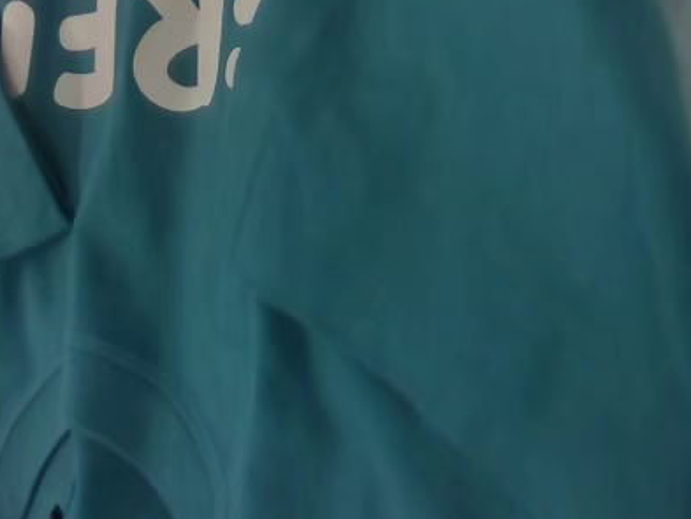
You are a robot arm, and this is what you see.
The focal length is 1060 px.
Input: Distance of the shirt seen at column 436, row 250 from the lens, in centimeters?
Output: 26.6 centimeters
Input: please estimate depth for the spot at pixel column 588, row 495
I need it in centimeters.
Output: 23.7 centimeters
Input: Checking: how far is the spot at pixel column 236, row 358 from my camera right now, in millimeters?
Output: 319 millimeters
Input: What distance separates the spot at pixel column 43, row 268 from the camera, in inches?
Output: 16.3 inches
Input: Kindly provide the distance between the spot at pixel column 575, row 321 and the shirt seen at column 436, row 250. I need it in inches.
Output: 1.7 inches
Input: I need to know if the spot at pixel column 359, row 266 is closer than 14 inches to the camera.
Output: yes
